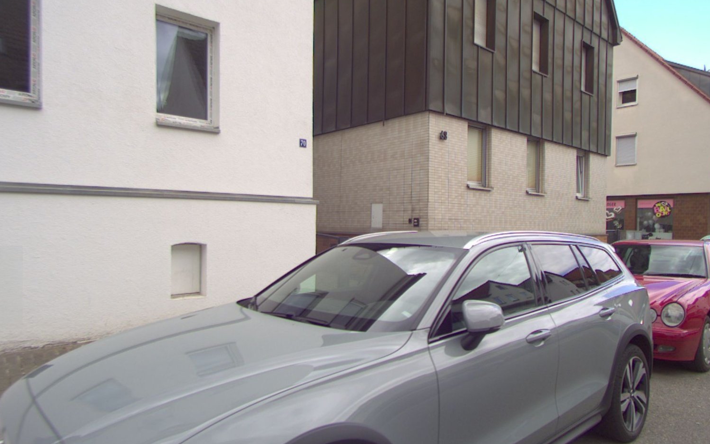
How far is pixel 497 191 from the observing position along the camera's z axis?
10.3 metres

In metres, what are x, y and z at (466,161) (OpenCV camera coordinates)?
(2.24, -1.17, 9.56)

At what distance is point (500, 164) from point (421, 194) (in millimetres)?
2432

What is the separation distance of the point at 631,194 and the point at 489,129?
1808cm

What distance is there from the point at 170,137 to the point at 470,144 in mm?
6338

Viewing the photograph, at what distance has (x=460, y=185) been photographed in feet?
31.0

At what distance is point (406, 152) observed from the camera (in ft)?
30.4

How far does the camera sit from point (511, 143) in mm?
10642

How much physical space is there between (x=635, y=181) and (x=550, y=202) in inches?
610

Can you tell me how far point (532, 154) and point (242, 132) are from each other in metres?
7.89

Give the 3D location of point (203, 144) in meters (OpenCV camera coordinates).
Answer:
(-1.94, -0.95, 6.04)

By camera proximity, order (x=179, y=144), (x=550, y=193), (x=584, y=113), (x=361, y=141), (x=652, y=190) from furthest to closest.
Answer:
(x=652, y=190) → (x=584, y=113) → (x=550, y=193) → (x=361, y=141) → (x=179, y=144)

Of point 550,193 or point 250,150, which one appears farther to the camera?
point 550,193

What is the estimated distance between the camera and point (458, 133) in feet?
30.8

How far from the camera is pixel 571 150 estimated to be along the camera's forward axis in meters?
12.6

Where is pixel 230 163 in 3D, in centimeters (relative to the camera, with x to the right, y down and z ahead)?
(-166, -75, 630)

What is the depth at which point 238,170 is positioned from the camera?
6378 mm

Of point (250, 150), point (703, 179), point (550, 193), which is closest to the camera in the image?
point (250, 150)

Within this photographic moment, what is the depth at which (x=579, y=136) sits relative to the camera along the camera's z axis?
496 inches

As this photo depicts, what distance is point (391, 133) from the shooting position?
9.62 m

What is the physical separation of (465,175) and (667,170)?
61.3ft

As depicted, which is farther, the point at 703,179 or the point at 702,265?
the point at 703,179

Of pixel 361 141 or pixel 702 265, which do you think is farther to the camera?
pixel 361 141
